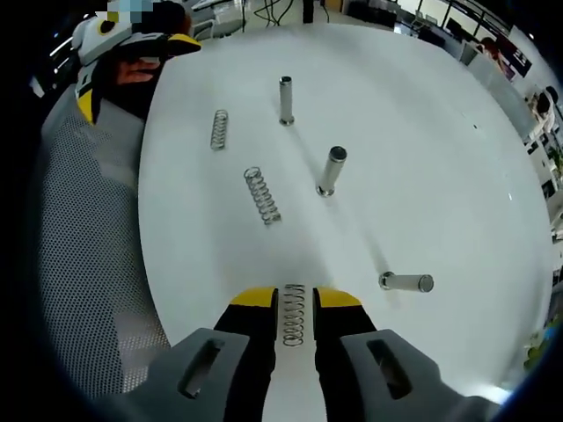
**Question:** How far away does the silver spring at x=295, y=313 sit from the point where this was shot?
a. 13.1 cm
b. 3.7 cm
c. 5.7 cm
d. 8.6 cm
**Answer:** a

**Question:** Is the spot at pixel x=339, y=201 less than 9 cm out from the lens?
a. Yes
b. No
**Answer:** b

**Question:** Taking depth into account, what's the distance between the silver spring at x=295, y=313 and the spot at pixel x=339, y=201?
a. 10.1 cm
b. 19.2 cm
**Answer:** a

